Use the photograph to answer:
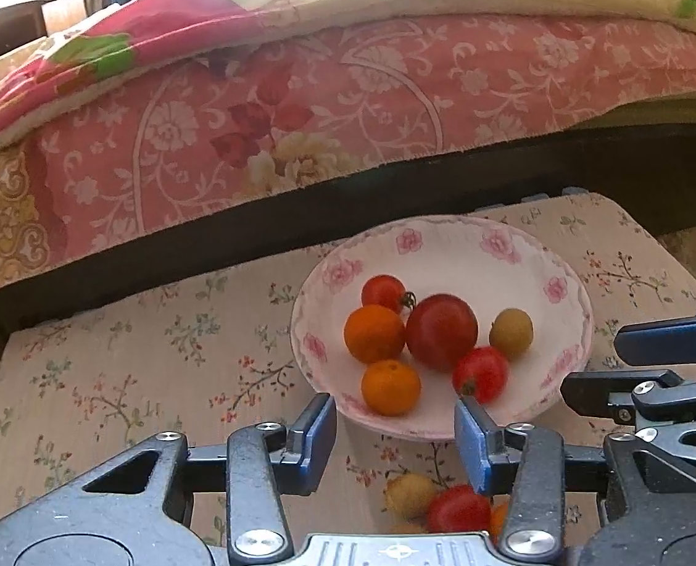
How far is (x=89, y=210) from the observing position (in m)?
0.333

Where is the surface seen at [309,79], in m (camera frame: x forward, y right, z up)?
(0.325, -0.032, 0.153)

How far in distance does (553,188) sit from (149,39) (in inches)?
14.53

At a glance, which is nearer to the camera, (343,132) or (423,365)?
(423,365)

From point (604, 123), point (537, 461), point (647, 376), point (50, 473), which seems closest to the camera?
point (537, 461)

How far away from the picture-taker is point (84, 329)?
0.346m

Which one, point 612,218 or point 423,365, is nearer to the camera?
point 423,365

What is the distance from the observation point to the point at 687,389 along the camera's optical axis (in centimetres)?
10.2

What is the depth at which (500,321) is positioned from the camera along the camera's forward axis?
0.848 ft

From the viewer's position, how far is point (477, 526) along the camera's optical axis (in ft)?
0.600

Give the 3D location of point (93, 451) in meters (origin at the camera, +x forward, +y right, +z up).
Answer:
(0.257, -0.171, -0.107)

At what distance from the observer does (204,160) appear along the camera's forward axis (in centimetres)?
33.2

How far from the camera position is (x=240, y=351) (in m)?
0.310

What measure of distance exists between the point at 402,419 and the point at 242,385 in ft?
0.361

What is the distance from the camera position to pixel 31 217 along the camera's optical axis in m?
0.318

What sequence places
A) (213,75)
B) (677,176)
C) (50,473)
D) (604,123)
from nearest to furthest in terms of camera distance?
(50,473)
(213,75)
(604,123)
(677,176)

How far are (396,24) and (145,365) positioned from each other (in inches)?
12.69

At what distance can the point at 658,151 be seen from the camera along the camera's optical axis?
0.401m

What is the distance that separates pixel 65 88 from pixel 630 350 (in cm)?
39.2

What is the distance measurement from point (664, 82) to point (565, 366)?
1.144 ft

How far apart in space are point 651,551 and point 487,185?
1.219ft

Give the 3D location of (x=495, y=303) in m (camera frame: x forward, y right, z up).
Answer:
(0.298, 0.098, -0.013)

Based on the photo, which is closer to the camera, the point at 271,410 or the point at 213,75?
the point at 271,410
